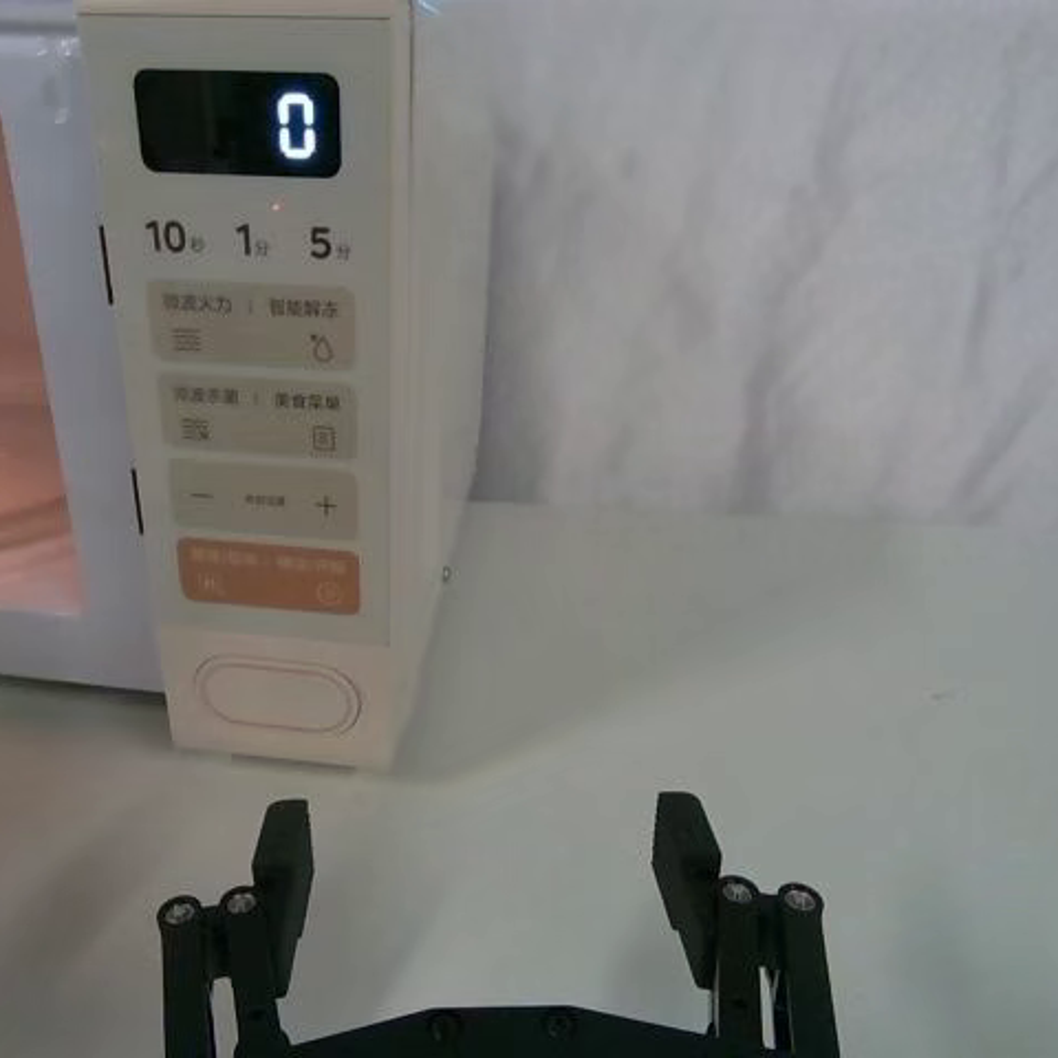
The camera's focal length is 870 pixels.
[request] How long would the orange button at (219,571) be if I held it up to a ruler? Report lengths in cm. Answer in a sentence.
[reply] The object referred to as the orange button at (219,571) is roughly 5.7 centimetres long.
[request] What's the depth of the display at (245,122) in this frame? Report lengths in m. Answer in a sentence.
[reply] The distance between the lens and the display at (245,122) is 0.215 metres.
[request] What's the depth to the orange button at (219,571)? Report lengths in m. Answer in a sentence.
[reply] The orange button at (219,571) appears at a camera distance of 0.275 metres.
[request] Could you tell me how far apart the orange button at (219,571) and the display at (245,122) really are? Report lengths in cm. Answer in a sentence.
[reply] Measured in 3D, the distance from the orange button at (219,571) to the display at (245,122) is 13.1 centimetres.
